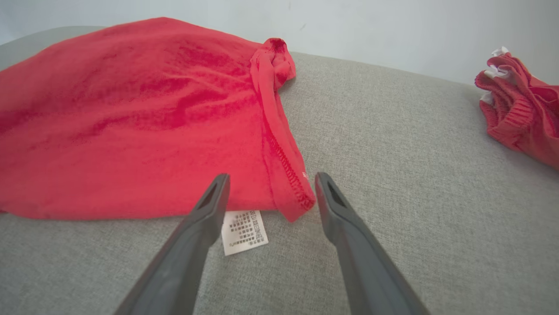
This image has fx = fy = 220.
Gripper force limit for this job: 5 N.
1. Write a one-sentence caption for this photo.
A gripper reaches toward the edge of a red garment spread on a grey surface.
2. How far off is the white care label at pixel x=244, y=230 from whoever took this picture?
Roughly 133 millimeters.
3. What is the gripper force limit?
The gripper force limit is 5 N.
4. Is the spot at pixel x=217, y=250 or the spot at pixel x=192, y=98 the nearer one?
The spot at pixel x=217, y=250.
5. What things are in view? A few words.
Red garments, white label, gripper fingers, grey surface
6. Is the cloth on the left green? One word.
No
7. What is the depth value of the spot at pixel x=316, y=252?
Roughly 126 millimeters.
